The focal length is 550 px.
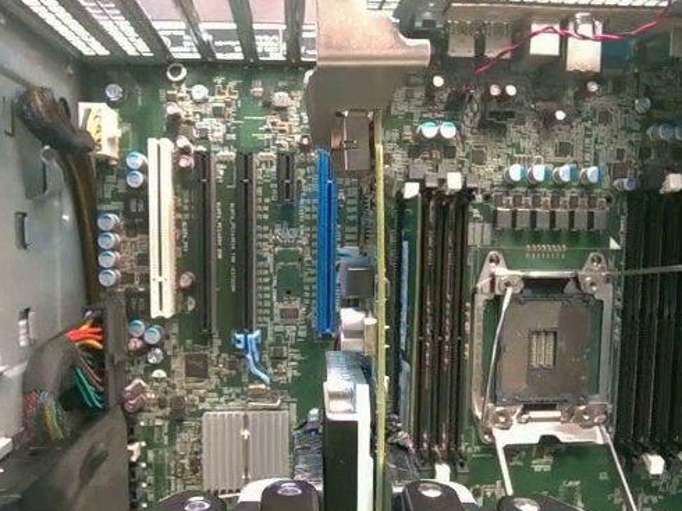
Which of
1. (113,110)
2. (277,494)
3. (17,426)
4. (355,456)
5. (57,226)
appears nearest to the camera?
(277,494)

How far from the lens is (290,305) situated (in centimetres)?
28.1

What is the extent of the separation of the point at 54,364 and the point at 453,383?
189mm

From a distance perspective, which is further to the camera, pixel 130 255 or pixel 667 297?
pixel 667 297

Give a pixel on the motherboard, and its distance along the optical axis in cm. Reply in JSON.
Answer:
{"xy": [256, 288], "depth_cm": 27.9}

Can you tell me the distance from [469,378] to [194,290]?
0.495ft

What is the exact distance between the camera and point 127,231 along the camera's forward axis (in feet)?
0.888

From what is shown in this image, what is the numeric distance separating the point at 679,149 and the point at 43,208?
31.5 centimetres

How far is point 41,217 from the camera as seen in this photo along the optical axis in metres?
0.227

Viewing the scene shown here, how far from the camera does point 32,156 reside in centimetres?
22.1

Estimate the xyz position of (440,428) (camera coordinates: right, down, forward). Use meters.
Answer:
(0.053, 0.092, 0.288)

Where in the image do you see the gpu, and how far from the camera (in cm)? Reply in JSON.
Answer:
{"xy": [348, 432], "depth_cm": 12.5}

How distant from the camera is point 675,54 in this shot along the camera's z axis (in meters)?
0.268

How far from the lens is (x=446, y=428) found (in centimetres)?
28.8

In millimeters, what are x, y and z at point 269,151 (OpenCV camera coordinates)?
(-36, -52, 277)

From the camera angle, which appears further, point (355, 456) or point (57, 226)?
point (57, 226)

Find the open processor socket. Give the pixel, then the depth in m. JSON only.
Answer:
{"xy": [546, 348], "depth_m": 0.294}

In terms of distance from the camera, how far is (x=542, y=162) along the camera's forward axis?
29.0 centimetres

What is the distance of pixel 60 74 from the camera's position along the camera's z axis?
247 mm

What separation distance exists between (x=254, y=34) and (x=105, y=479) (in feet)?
0.653
